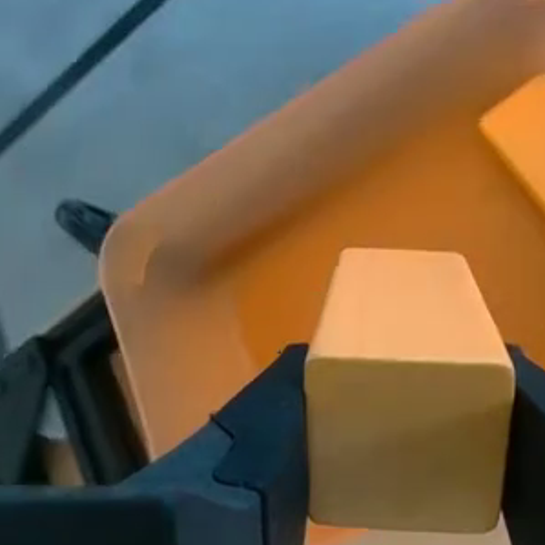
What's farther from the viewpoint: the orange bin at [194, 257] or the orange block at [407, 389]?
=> The orange bin
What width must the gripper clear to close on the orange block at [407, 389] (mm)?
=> 31mm
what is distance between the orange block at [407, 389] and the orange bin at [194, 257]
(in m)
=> 0.181m
